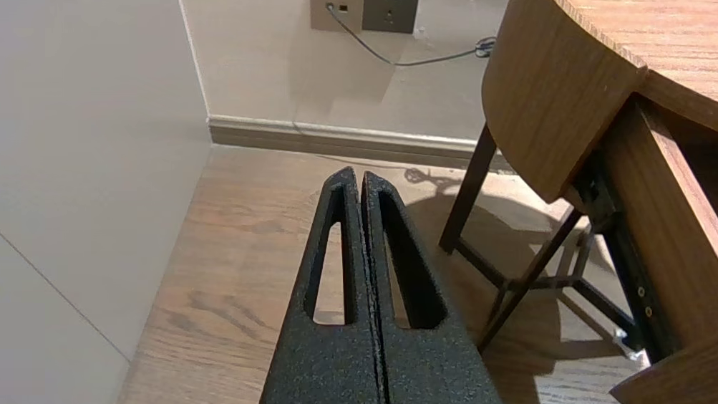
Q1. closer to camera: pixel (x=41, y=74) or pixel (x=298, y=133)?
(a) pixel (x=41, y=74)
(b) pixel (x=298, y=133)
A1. a

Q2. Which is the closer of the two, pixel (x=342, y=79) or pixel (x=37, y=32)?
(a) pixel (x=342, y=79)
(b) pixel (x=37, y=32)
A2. b

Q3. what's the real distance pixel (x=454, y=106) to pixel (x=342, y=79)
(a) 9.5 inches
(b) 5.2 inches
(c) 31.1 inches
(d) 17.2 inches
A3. a

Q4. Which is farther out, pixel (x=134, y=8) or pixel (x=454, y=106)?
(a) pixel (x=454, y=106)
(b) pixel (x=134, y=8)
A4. a

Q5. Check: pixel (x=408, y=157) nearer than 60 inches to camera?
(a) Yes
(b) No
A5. a

